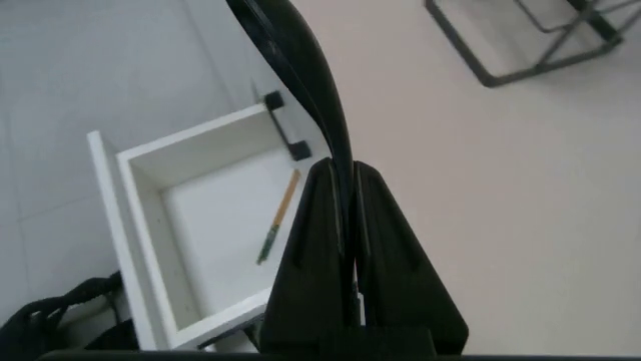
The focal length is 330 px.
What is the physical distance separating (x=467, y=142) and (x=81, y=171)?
4.100 ft

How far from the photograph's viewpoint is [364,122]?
295 millimetres

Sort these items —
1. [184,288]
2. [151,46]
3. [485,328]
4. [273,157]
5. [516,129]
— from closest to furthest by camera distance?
[485,328], [516,129], [184,288], [273,157], [151,46]

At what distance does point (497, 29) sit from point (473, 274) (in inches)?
11.48

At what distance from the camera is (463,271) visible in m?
0.248

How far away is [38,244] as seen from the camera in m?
1.021

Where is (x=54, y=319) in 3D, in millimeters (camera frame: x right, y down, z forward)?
(-561, 299, 696)

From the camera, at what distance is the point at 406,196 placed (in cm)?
26.9

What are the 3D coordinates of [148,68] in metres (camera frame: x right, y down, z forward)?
(-0.669, -0.439, 1.295)

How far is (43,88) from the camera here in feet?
4.083

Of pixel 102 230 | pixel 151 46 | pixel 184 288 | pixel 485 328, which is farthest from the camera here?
pixel 151 46

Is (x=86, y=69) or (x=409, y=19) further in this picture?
(x=86, y=69)

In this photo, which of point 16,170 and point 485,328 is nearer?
point 485,328

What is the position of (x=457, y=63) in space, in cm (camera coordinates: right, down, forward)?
(14.8, -12.3, 34.5)

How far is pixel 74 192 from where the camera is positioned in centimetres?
109.0

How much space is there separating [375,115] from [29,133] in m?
1.392

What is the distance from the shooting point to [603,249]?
0.276 m

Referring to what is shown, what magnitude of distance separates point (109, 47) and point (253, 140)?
1.097 m

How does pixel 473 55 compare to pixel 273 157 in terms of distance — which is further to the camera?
pixel 273 157

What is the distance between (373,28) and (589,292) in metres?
0.312

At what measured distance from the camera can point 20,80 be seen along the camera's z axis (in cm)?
125.6

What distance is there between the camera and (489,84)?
1.095 ft

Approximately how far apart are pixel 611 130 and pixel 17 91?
1.723 meters
